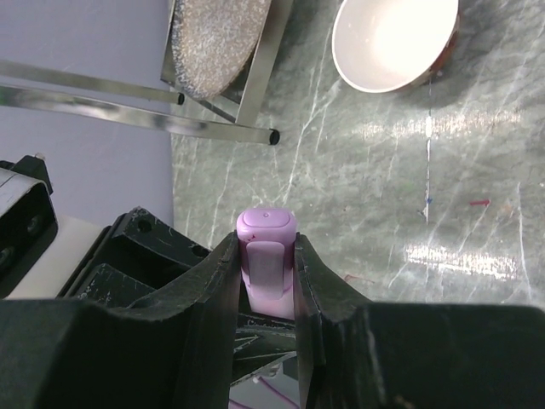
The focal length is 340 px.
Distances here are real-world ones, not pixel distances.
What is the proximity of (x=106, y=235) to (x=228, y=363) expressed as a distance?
0.108 meters

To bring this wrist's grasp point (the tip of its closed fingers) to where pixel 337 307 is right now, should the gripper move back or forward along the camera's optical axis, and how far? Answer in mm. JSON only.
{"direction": "back", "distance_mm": 76}

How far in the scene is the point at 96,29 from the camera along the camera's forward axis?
596mm

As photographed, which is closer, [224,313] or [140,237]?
[224,313]

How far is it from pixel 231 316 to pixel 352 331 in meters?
0.078

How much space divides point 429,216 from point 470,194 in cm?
4.4

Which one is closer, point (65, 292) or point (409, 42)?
point (65, 292)

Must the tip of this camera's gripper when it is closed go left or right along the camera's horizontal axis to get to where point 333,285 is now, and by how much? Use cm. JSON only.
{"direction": "right", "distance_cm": 2.0}

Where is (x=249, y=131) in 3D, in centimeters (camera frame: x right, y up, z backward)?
(-3.8, 9.3, -44.0)

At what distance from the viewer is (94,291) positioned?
0.485 feet

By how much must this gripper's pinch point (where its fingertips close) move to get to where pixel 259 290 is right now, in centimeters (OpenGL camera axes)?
(-0.3, -2.1, -0.1)

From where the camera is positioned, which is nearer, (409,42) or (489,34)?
(489,34)

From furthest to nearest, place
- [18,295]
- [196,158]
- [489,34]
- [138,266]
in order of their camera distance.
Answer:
[196,158] > [489,34] > [138,266] > [18,295]

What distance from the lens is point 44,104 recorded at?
316 millimetres

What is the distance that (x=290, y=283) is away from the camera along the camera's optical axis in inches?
5.89

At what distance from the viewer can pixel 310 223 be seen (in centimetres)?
44.5

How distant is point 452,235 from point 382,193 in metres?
0.083

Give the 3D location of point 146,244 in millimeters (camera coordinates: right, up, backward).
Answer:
(-69, -22, -173)

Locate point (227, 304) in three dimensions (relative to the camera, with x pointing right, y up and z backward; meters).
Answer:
(-0.016, -0.032, -0.104)

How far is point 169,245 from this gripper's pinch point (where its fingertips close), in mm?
63

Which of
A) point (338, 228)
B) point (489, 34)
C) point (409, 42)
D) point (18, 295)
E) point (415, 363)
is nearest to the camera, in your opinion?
point (415, 363)

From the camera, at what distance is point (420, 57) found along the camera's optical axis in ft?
1.069

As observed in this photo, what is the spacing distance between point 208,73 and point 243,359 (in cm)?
43.2

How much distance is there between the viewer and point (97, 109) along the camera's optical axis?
1.118 feet

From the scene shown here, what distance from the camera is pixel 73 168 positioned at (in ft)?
1.909

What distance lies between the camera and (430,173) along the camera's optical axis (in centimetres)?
33.6

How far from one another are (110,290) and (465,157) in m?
0.312
